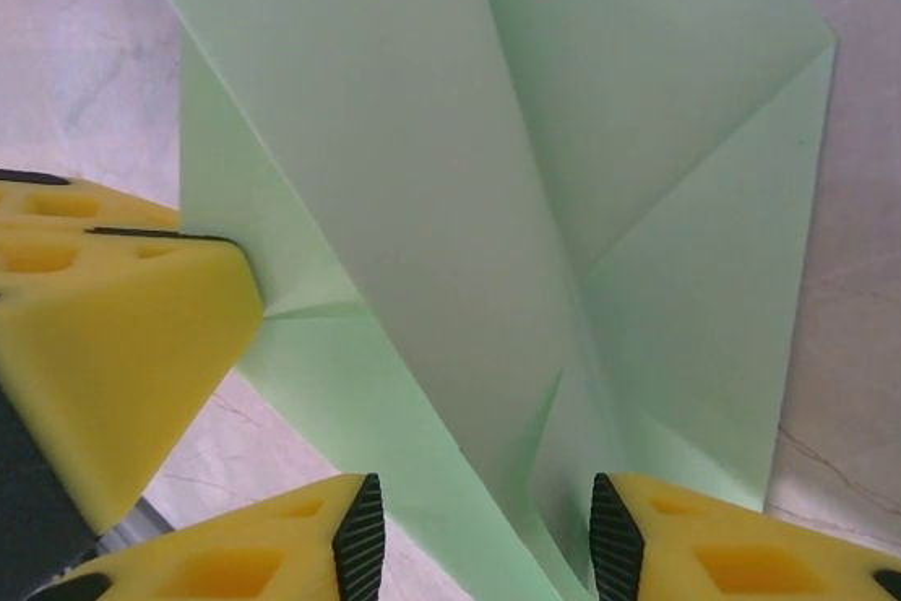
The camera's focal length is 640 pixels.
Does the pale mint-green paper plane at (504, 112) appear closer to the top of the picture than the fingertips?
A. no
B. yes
B.
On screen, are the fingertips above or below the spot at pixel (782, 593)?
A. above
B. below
A.
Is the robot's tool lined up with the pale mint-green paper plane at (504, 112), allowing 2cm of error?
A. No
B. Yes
A.
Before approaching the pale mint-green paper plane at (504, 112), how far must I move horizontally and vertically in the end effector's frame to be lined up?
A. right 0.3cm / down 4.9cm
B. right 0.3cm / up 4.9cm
B.
